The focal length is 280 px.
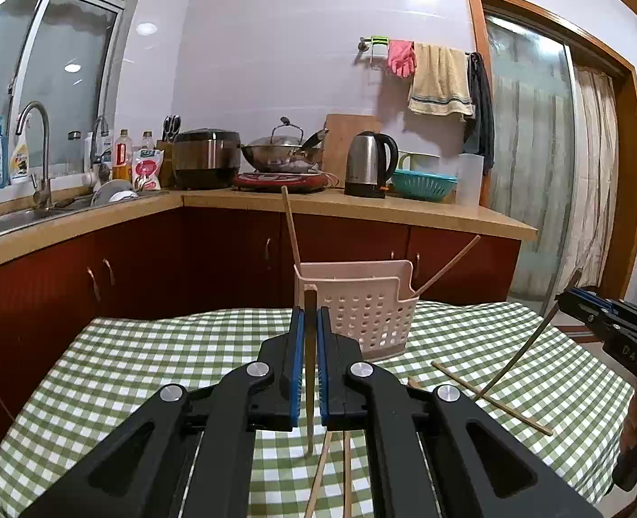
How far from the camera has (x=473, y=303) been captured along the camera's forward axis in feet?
2.500

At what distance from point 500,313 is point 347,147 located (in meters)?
0.945

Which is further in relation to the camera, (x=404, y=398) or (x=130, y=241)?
(x=130, y=241)

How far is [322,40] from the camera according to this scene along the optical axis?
1.072 meters

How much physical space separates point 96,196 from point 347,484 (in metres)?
0.974

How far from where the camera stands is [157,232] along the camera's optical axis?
0.744m

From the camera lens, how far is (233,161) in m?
1.023

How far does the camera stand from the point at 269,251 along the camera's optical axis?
834 mm

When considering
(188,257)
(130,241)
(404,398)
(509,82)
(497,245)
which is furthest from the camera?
(509,82)

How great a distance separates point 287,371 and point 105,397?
363 mm

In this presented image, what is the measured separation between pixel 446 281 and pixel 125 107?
5.210ft

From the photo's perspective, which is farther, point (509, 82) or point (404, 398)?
point (509, 82)

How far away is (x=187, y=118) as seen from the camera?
1.327 meters

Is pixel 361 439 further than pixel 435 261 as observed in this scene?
No

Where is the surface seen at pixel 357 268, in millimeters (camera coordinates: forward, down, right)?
(420, 14, 60)

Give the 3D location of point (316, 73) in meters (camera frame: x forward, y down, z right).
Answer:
(1.137, -0.903, -0.005)

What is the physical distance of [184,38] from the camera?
117.1 centimetres

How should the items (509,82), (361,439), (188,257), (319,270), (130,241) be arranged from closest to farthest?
(361,439) < (319,270) < (130,241) < (188,257) < (509,82)

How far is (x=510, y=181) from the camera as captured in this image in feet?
4.326

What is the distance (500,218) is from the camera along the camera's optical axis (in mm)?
765

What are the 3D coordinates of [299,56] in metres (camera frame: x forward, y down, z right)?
(1.121, -1.007, -0.088)

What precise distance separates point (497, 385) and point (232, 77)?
5.380 feet

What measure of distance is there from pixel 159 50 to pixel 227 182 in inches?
41.03
